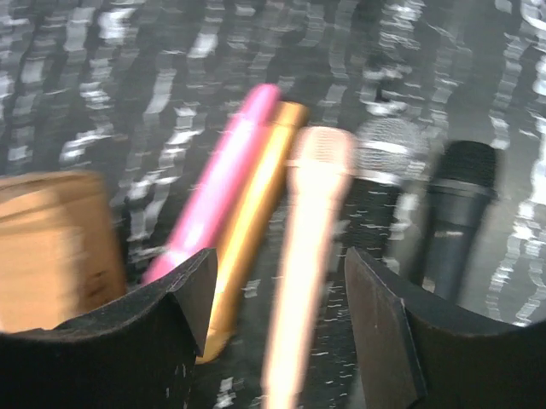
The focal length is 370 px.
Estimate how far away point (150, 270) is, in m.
0.37
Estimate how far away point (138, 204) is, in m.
0.38
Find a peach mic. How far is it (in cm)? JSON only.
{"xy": [321, 170], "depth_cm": 28.3}
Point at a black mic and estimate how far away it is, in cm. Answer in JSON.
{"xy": [461, 192], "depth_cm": 24.7}
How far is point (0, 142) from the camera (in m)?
0.46
